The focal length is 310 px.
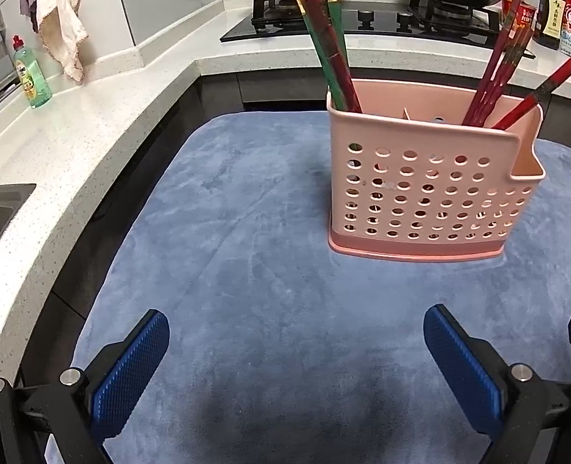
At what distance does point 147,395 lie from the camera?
21.8cm

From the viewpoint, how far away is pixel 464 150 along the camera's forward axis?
180mm

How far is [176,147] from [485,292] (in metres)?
0.530

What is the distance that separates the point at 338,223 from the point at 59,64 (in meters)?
0.822

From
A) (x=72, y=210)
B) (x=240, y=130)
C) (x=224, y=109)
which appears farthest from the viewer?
(x=224, y=109)

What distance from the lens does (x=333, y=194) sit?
251mm

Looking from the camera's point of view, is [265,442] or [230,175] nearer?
[265,442]

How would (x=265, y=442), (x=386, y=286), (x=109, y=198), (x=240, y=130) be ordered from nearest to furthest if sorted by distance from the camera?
(x=265, y=442) → (x=386, y=286) → (x=109, y=198) → (x=240, y=130)

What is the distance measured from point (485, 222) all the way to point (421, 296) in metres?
0.086

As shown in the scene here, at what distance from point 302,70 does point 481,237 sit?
0.472 metres

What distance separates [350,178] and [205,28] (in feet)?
2.674

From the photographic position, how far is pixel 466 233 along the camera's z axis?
0.245m

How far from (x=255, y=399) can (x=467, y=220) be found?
22.5 centimetres

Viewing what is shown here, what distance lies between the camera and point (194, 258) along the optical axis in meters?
0.303

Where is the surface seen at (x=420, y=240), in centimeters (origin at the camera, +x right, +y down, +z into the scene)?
(11.9, 0.8, 25.9)

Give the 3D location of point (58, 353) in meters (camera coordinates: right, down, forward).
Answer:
(-0.275, 0.151, 0.282)

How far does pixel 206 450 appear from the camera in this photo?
0.189 m

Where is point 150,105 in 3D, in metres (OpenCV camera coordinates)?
(-0.218, -0.200, 0.437)

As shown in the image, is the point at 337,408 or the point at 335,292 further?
the point at 335,292

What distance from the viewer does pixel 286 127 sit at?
1.430 feet

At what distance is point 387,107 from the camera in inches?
9.06

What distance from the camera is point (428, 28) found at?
0.569 meters

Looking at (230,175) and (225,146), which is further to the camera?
(225,146)
